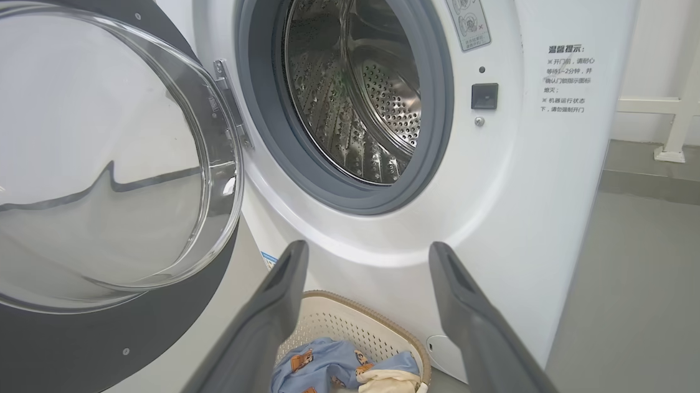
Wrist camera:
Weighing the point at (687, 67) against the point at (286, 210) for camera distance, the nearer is the point at (286, 210).
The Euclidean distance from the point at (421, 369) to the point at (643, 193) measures 79.4 cm.
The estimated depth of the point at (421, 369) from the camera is 39.9 cm.
